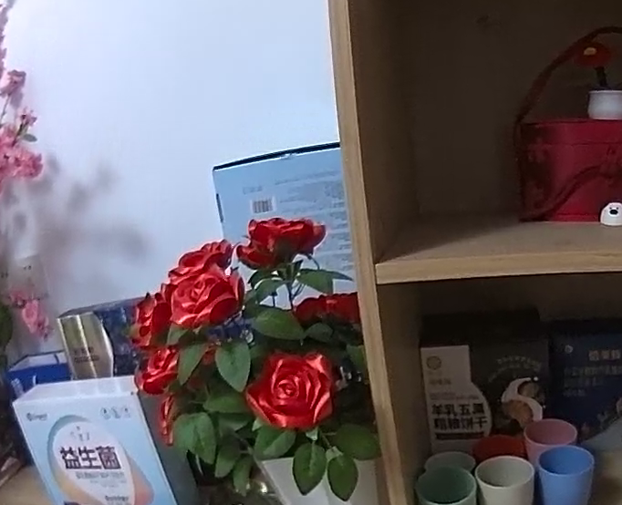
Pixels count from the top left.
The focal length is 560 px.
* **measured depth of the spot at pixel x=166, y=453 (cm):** 75.7
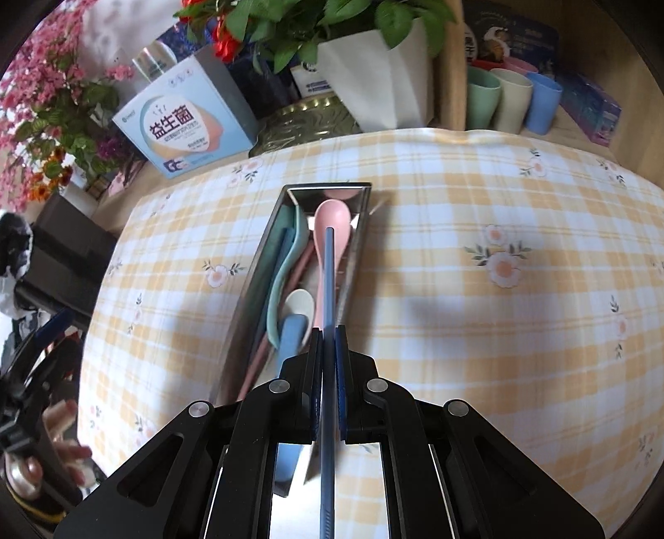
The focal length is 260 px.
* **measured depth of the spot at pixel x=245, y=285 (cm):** 21.8
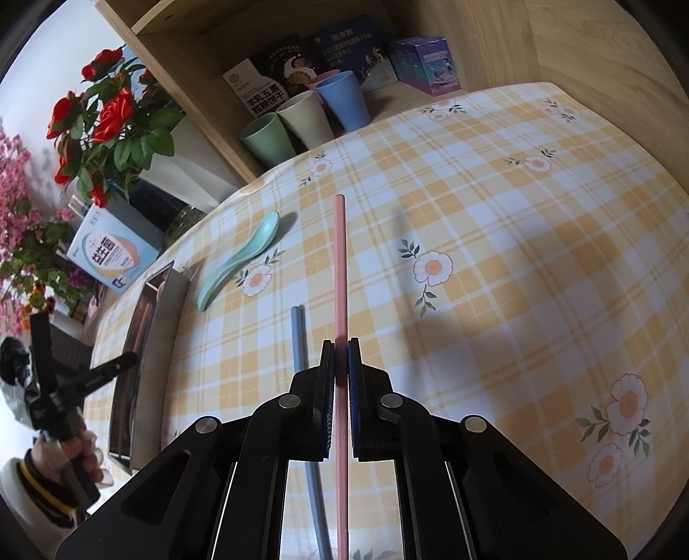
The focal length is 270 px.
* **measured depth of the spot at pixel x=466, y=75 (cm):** 31.5
